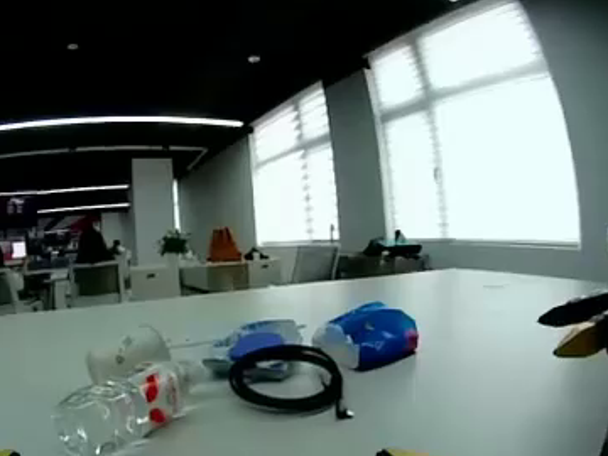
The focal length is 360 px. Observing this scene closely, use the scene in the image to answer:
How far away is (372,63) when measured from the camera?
3.06 m

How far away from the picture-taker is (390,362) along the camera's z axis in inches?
17.94

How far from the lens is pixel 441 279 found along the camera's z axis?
1.32 metres

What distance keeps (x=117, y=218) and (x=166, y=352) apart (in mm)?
5235

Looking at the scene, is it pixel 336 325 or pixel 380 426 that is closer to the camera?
pixel 380 426

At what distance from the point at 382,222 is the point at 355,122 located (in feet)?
3.18

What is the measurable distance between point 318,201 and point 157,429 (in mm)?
3638

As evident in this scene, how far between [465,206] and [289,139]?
248.4 centimetres

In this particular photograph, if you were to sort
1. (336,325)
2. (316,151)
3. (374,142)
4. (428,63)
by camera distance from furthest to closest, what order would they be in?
(316,151) > (374,142) > (428,63) > (336,325)

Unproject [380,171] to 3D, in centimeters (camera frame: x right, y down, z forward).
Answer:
(67.1, -48.9, 301.4)

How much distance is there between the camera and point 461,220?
241.5cm

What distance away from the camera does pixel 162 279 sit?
311.7 centimetres

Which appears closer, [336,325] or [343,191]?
[336,325]

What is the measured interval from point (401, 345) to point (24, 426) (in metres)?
0.47

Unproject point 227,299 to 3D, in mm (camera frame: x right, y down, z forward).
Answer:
(-233, 218, 1058)

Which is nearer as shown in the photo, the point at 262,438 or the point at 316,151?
the point at 262,438

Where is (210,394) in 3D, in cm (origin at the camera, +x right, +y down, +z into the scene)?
(-9.9, 18.4, 35.7)

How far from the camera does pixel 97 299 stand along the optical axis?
2.38 meters

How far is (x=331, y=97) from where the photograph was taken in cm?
350.6

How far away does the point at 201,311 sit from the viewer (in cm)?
86.8

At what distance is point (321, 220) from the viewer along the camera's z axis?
12.518 ft

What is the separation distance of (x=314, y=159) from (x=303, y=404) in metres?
3.72

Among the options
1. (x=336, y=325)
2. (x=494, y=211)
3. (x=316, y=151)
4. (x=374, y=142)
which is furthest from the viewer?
(x=316, y=151)
